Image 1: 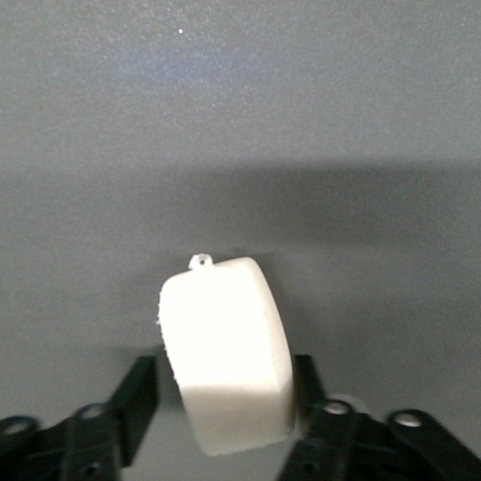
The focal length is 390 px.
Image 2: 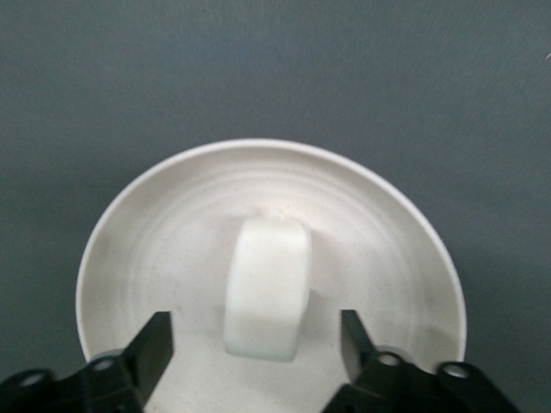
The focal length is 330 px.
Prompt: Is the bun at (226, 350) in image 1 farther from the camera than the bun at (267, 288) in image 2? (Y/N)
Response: N

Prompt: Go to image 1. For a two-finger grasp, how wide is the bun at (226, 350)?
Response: 41 millimeters

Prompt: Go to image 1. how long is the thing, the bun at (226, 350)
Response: 69 millimeters

